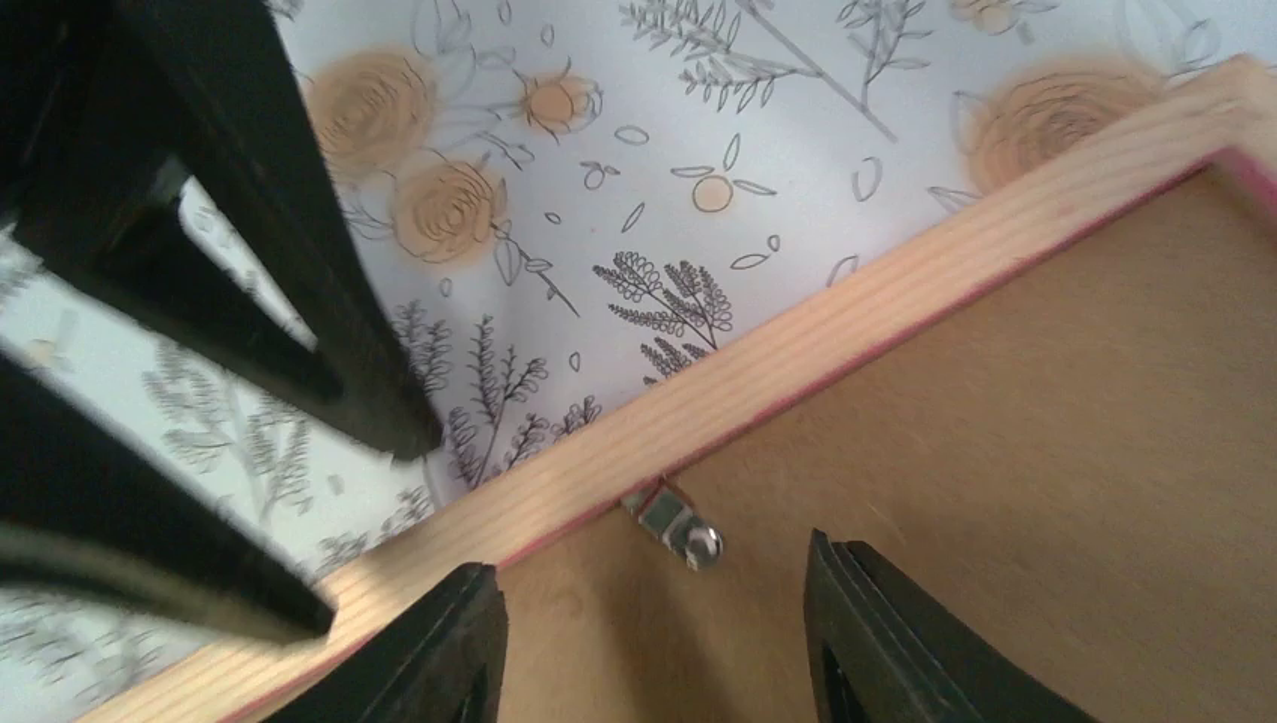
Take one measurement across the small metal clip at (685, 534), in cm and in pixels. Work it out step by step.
Real size ≈ 1.8 cm
Opposite edges: (640, 489), (714, 563)
Size in pixels = sqrt((714 - 640)^2 + (563 - 489)^2) = 105 px
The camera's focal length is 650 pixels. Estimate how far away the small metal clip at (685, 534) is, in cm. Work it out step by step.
Distance = focal length * real size / size in pixels = 650 * 1.8 / 105 = 11.1 cm
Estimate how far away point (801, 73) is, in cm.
15.1
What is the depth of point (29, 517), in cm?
6.3
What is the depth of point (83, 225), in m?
0.10
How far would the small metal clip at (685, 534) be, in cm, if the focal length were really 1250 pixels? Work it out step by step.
Distance = focal length * real size / size in pixels = 1250 * 1.8 / 105 = 21.4 cm
